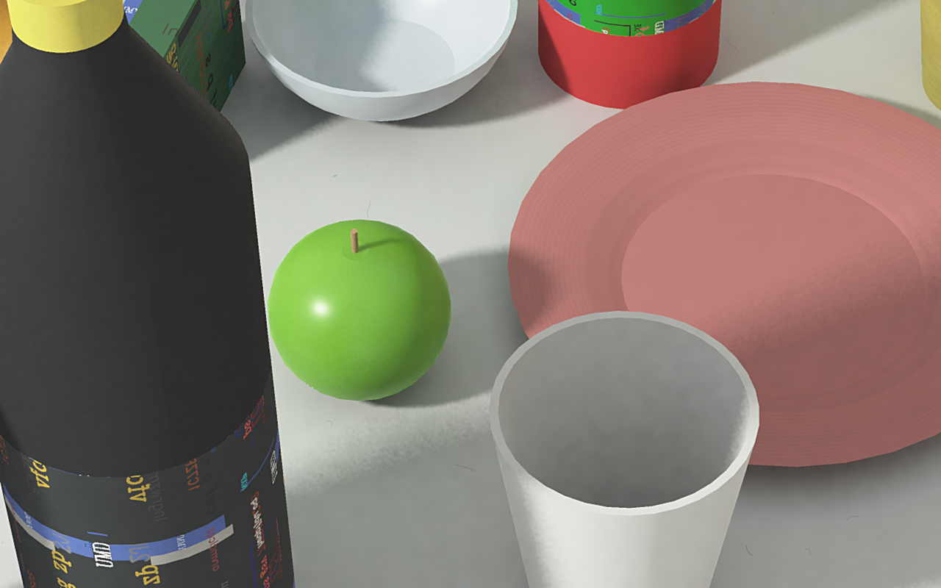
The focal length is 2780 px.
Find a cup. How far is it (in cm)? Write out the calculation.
Position in the image: (623, 448)
Edges: (496, 449), (752, 449)
Apparent span = 752 − 496 = 256 px
Actual span ≈ 8.2 cm
Depth = focal length × actual span ÷ apparent span = 2780 × 8.2 ÷ 256 = 89.0 cm
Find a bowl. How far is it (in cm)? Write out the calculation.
Position in the image: (380, 51)
Edges: (263, 60), (495, 60)
Apparent span = 495 − 263 = 232 px
Actual span ≈ 9.3 cm
Depth = focal length × actual span ÷ apparent span = 2780 × 9.3 ÷ 232 = 111.4 cm
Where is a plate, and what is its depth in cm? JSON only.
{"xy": [760, 252], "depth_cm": 107.9}
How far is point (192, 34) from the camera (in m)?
1.092
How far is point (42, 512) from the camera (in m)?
0.836
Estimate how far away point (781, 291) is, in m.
1.065
